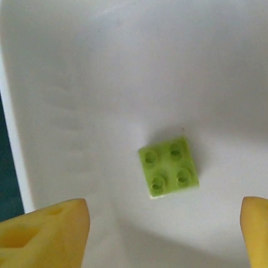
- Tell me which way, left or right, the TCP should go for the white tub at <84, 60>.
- Left.
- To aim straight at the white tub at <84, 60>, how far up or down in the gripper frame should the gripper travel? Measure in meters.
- Up: 0.031 metres.
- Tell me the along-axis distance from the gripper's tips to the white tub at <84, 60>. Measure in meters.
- 0.123 metres.
